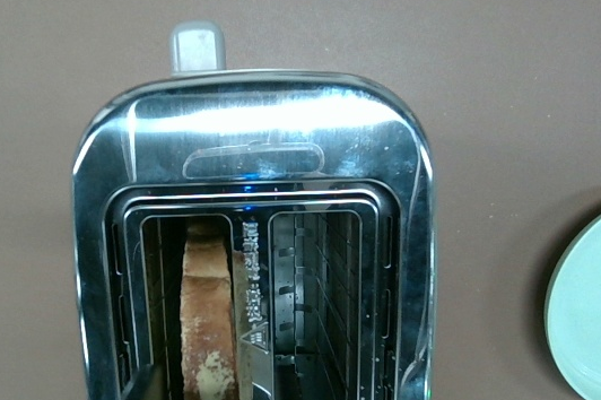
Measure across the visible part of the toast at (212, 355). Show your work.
Actual size ≈ 1.8 cm
Edges: (181, 358), (237, 354)
Size in pixels = √((237 - 181)² + (358 - 354)²) = 56 px
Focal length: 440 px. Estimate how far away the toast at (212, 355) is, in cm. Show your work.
Depth = focal length × actual size / size in pixels = 440 × 1.8 / 56 = 14.1 cm
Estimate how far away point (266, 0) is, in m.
0.327
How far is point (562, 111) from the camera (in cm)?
33.5
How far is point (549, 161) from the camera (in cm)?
34.2
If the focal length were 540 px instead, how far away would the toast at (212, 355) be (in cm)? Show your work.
Depth = focal length × actual size / size in pixels = 540 × 1.8 / 56 = 17.4 cm
